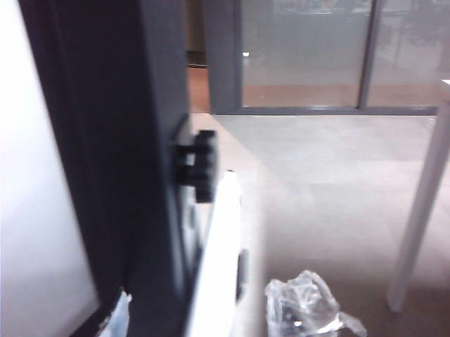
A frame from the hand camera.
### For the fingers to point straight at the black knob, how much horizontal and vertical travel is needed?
Right by 0 centimeters, up by 3 centimeters.

